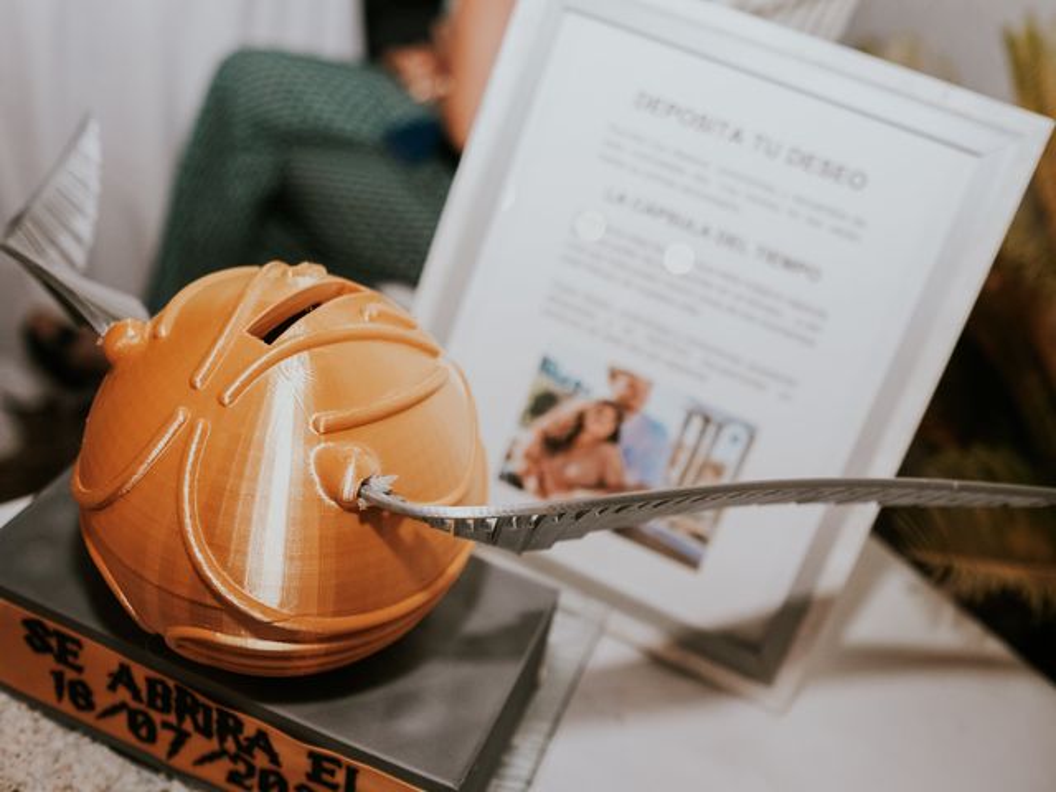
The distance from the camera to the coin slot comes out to 640 mm.
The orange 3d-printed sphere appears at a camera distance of 604 mm.
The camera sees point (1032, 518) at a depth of 871 mm.
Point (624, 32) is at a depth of 761 mm.
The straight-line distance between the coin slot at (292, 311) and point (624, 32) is 224 mm.
